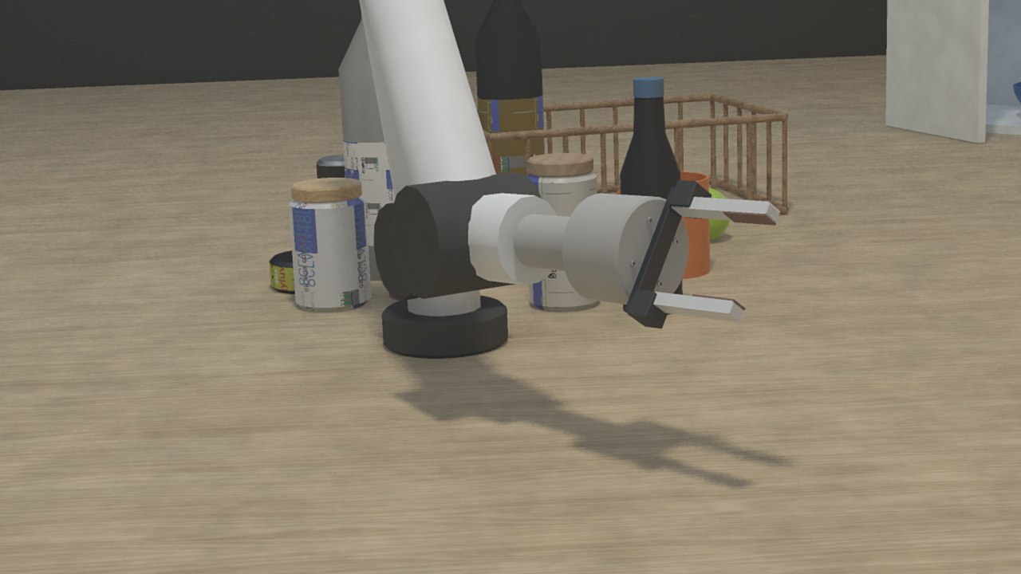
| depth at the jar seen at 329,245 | 166 centimetres |
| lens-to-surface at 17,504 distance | 115 centimetres |
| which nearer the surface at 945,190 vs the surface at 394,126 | The surface at 394,126 |
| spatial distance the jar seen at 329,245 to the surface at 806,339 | 49 centimetres |
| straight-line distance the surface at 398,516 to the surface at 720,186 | 131 centimetres |
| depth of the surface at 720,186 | 232 centimetres |
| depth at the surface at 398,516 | 110 centimetres |
